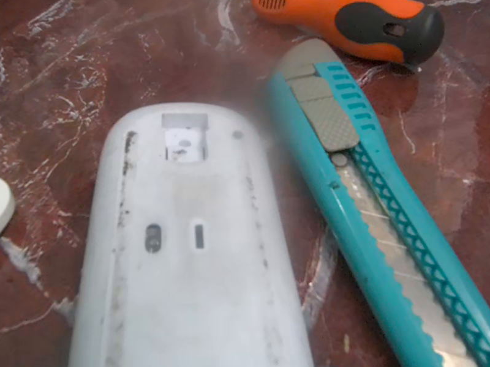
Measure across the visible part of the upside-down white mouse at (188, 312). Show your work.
Real size ≈ 5.1 cm
Endpoints: (75, 312), (302, 312)
Size in pixels = 302 - 75 = 227 px
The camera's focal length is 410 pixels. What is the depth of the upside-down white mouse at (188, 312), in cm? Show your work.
Distance = focal length × real size / size in pixels = 410 × 5.1 / 227 = 9.2 cm
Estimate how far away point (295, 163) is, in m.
0.15
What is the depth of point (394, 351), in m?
0.10
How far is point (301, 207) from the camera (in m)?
0.14
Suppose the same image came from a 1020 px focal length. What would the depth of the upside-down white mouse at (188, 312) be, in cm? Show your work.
Distance = focal length × real size / size in pixels = 1020 × 5.1 / 227 = 22.9 cm
